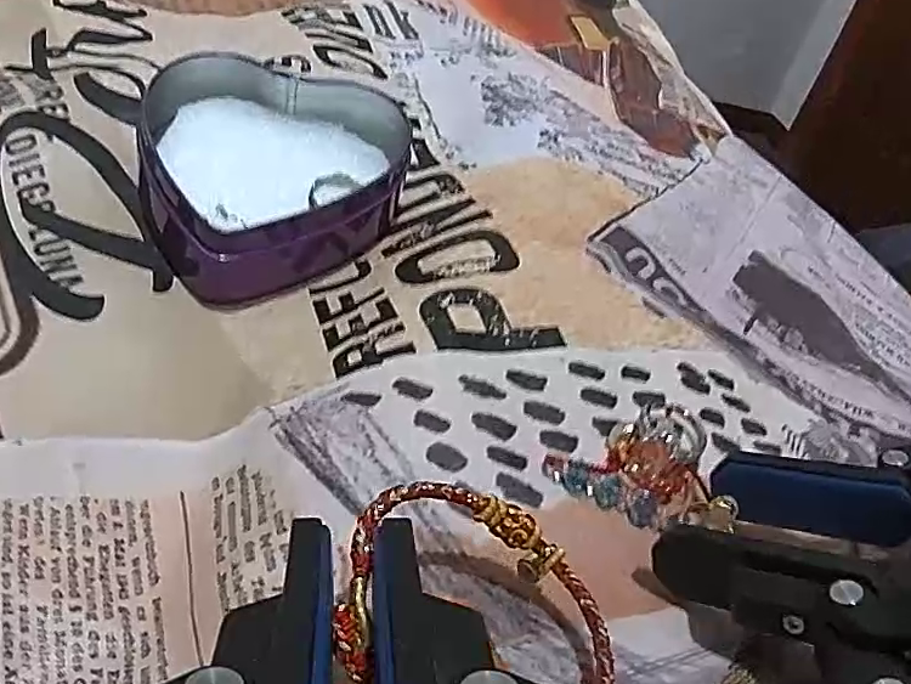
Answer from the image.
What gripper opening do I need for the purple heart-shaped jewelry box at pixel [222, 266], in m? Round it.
It measures about 0.09m.
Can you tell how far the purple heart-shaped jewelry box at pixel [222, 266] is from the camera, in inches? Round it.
It's 9in away.
